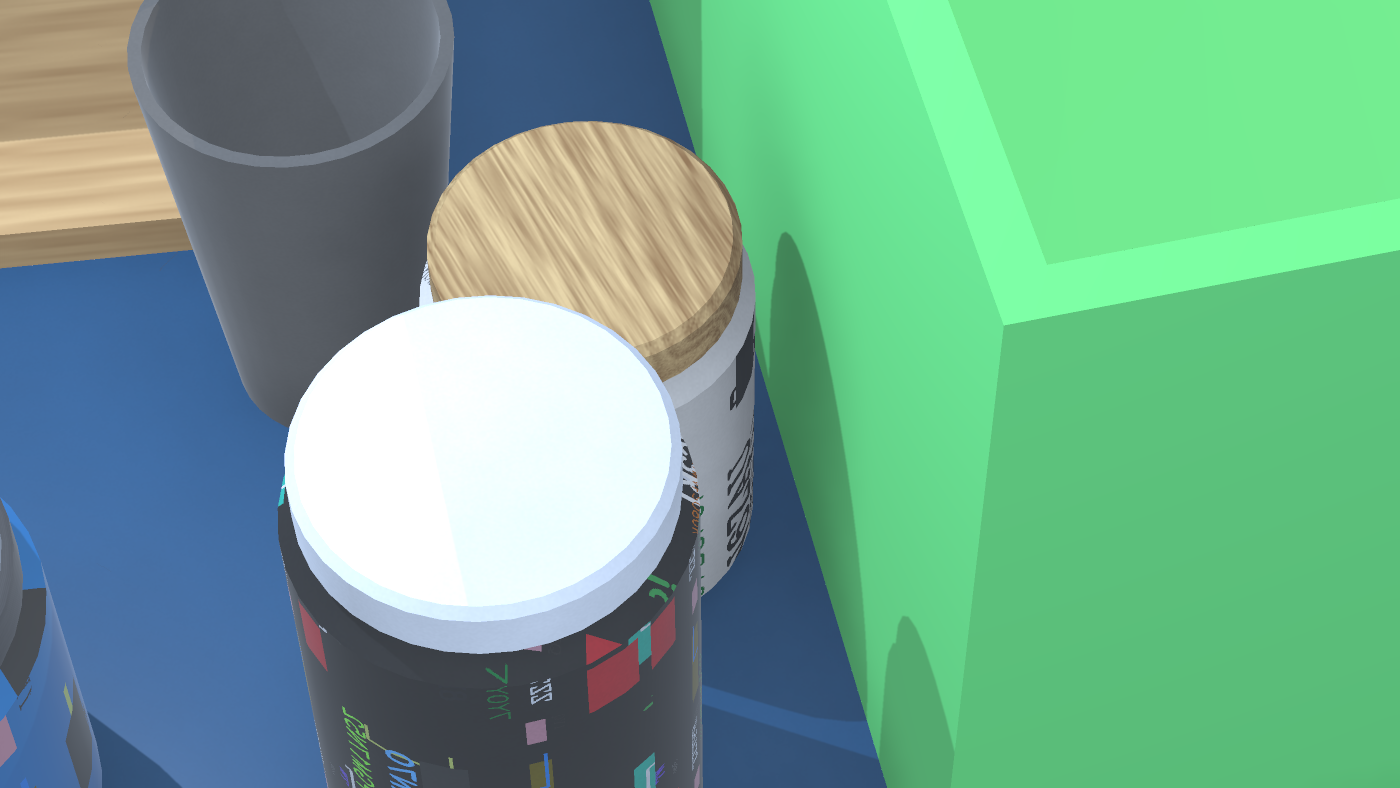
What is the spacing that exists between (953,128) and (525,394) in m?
0.11

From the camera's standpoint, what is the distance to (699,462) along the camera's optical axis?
28.00 inches

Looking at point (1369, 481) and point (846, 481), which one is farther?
point (846, 481)

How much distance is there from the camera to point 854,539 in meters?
0.71

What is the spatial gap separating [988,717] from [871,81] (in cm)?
12.7

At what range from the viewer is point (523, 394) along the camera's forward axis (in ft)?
2.04

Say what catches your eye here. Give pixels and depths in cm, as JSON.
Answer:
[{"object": "jar", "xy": [495, 556], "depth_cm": 60.0}]

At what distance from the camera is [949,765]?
653mm

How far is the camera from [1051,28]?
86.2cm

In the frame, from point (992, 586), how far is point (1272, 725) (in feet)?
0.33

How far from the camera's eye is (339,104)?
30.33 inches

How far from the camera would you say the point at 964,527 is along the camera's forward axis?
1.950 ft

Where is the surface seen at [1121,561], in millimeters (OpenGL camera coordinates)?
(77, -31, -601)

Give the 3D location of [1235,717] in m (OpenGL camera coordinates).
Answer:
(0.108, -0.065, -0.660)

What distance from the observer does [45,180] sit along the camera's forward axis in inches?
32.29

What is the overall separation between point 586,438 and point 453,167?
0.24 metres

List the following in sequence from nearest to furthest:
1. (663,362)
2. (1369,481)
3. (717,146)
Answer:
(1369,481)
(663,362)
(717,146)

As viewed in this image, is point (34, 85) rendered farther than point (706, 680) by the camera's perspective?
Yes
